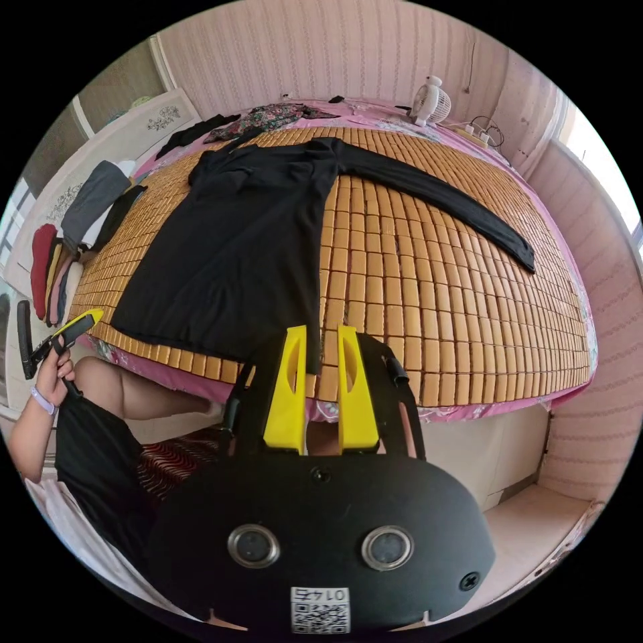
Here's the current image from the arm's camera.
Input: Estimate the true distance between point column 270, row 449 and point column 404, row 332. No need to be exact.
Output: About 189 mm, straight-line.
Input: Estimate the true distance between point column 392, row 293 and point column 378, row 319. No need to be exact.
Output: About 39 mm, straight-line.
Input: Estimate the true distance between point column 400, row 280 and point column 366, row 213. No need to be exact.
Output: About 131 mm, straight-line.
